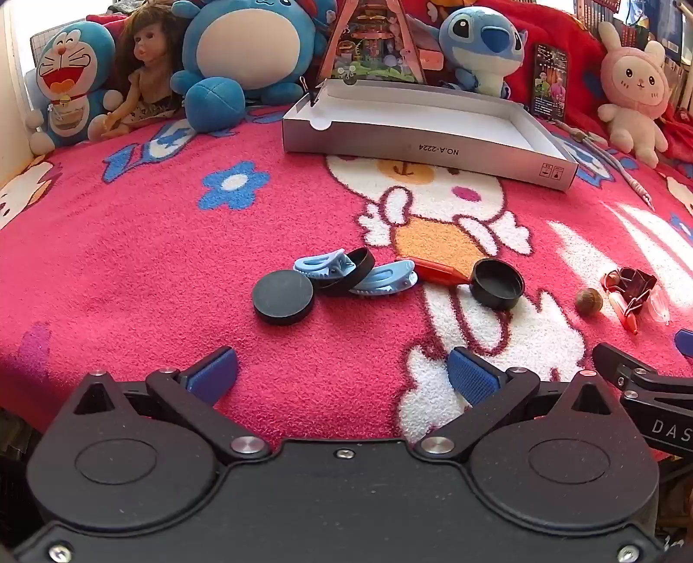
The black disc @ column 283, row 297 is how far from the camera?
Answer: I'd say 16.4 cm.
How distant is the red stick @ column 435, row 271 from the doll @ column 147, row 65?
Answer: That's roughly 52.2 cm.
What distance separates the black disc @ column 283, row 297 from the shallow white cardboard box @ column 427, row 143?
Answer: Estimated: 19.5 cm.
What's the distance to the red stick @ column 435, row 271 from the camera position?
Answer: Estimated at 17.5 cm.
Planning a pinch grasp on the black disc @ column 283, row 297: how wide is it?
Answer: Maybe 3.2 cm.
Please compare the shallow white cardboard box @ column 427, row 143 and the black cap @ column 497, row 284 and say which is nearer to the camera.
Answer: The black cap is the nearer one.
